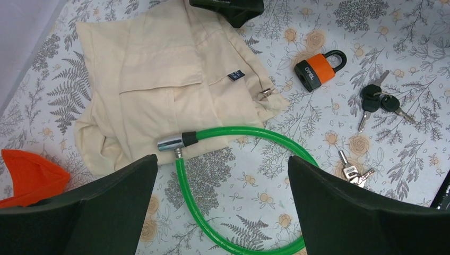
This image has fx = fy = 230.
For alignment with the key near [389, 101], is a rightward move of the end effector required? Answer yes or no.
Yes

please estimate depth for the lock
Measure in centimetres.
32.5

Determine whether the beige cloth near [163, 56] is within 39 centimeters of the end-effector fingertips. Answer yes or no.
Yes

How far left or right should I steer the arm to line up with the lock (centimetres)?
12.9 right

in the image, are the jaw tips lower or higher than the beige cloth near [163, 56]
Lower

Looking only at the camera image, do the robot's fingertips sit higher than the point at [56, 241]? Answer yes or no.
Yes

